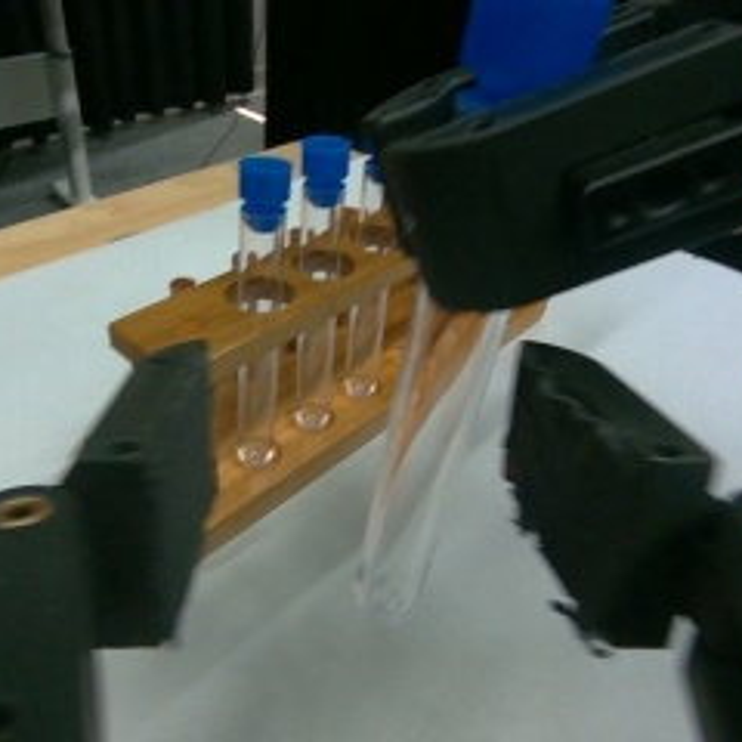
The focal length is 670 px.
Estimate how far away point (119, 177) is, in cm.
198.1
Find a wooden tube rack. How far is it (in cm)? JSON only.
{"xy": [196, 316], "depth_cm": 20.4}
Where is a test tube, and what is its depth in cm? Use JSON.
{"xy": [264, 171], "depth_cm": 19.6}
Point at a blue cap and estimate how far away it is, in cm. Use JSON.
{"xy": [530, 38], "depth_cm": 7.6}
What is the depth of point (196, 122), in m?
2.395
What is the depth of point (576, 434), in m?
0.079
